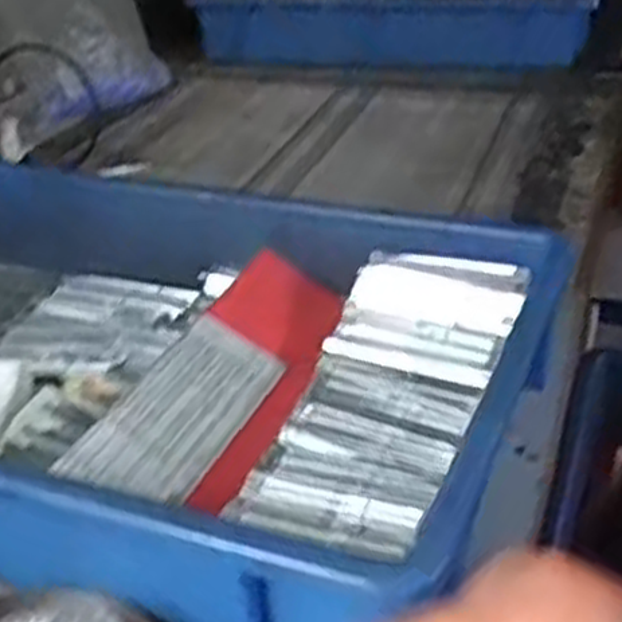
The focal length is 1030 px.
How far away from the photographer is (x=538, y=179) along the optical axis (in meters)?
0.855

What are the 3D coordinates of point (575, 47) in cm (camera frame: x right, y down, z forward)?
(29.8, -29.6, 116.4)

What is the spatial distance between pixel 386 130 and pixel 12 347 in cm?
46.2

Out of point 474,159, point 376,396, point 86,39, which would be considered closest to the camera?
point 376,396

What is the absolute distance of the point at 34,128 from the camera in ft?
3.357

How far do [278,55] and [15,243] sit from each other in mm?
543

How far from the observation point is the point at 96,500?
376 millimetres

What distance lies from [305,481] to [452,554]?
0.407 ft

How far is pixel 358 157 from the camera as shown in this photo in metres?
0.949

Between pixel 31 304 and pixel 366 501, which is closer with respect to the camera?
pixel 366 501

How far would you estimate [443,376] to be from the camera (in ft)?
1.708

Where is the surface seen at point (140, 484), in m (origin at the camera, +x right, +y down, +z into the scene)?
(-0.075, 0.077, 0.454)

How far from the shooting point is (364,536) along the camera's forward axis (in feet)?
1.427

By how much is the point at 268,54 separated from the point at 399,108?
225 mm

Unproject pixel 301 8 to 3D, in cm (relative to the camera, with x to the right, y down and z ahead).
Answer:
(-1.0, -34.1, 117.2)

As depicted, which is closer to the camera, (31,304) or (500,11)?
(31,304)

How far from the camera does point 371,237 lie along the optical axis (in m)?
0.595

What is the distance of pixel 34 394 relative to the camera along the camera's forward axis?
0.571 metres

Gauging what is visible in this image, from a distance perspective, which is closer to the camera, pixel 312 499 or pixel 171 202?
pixel 312 499

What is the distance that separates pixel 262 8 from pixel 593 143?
1.450 feet

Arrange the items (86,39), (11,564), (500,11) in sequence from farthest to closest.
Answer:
(500,11)
(86,39)
(11,564)

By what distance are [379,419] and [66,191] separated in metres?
0.304

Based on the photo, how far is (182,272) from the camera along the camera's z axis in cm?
66.0
